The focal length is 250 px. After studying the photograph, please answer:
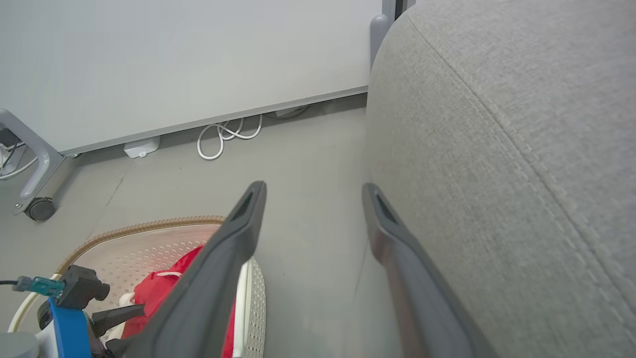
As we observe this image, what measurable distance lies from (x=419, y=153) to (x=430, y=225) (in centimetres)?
5.6

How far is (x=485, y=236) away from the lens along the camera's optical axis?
4.84 inches

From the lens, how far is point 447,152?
15.8 cm

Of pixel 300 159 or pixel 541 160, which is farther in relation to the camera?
pixel 300 159

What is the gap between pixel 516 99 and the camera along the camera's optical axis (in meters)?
0.133

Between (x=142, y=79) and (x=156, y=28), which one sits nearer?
(x=156, y=28)

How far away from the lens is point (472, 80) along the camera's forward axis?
160 millimetres

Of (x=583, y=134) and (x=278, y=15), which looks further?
(x=278, y=15)

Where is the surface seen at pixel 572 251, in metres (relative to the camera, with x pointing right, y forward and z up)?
(0.103, 0.090, -0.030)

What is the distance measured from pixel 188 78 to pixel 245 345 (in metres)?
0.575

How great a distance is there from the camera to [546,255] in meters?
0.097

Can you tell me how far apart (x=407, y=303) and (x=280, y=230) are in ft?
1.487

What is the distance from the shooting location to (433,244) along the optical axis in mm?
167

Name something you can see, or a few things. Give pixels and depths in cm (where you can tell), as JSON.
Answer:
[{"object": "coiled white cable", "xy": [226, 135]}, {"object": "caster wheel", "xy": [39, 209]}, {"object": "seat", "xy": [497, 149], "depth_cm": 12.9}]

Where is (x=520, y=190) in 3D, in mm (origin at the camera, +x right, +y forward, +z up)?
(99, 113, -6)

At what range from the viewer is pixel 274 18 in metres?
0.500

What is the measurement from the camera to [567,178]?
0.101m

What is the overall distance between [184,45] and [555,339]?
2.208ft
